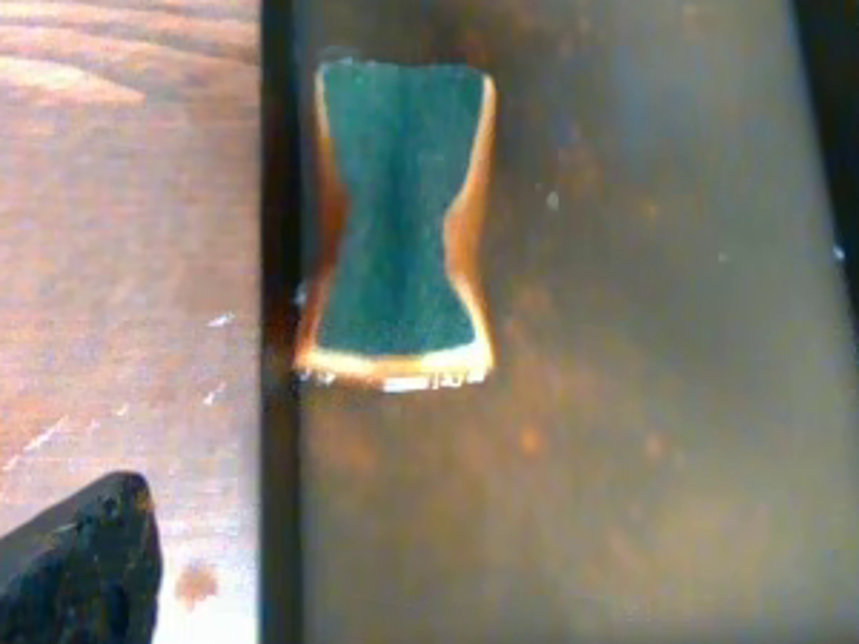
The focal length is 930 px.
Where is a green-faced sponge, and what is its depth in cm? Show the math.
Pixel: (393, 313)
Endpoints: (393, 387), (397, 67)
Apparent span = √((397 - 393)² + (387 - 67)²) = 320 px
Real span ≈ 9.2 cm
Distance from the camera = focal length × real span / apparent span = 930 × 9.2 / 320 = 26.7 cm
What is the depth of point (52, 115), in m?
0.291
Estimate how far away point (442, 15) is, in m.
0.311
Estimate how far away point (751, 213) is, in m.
0.302
